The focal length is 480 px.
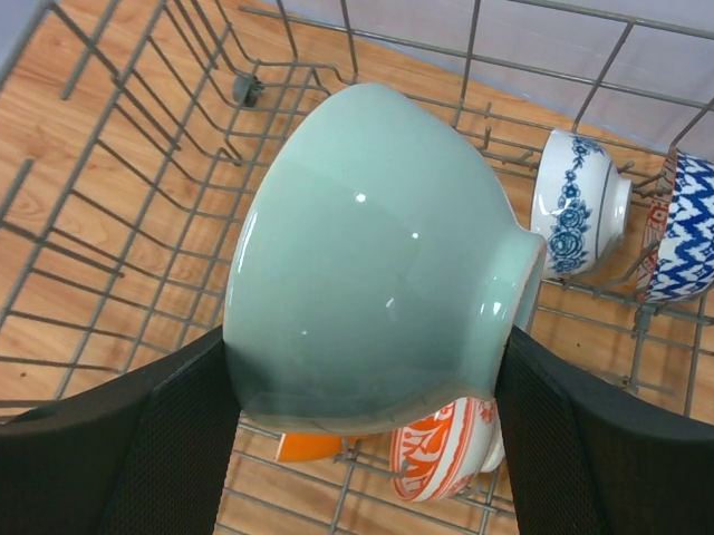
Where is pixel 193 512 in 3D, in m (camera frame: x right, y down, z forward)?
(-0.035, 0.053, 0.107)

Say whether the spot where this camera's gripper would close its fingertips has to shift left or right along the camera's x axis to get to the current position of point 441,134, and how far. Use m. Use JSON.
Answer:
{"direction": "right", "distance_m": 0.018}

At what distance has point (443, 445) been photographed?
29.5cm

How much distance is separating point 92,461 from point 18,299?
0.516 metres

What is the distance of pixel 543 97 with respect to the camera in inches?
18.90

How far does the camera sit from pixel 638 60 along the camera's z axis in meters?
0.389

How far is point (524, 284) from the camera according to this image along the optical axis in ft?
0.405

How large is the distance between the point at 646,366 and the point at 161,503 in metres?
0.425

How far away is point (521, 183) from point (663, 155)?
14.6cm

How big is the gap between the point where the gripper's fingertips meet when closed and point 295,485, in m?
0.315

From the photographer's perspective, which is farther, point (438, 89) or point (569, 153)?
point (438, 89)

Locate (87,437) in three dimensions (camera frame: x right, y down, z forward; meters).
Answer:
(-0.038, 0.024, 0.071)

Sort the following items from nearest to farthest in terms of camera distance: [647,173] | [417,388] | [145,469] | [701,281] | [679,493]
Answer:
[679,493]
[145,469]
[417,388]
[701,281]
[647,173]

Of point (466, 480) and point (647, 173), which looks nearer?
point (466, 480)

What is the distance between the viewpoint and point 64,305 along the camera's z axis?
0.487 m

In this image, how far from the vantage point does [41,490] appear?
0.206 feet

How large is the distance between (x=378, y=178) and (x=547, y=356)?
0.187ft

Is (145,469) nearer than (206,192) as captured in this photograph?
Yes

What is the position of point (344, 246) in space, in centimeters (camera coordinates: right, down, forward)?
(-0.3, -0.5, 11.1)

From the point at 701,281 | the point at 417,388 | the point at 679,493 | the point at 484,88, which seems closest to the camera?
the point at 679,493

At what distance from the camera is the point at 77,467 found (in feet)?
0.225

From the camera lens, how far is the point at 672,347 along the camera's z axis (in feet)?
1.322

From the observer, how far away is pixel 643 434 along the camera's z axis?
59mm

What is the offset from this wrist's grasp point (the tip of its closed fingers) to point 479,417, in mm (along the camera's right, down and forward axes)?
(73, 77, 151)

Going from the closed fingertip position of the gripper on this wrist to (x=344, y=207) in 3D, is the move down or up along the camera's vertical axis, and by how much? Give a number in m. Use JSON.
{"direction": "up", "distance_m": 0.033}

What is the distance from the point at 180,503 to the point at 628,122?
1.642 feet

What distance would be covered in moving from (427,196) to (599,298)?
0.365 m
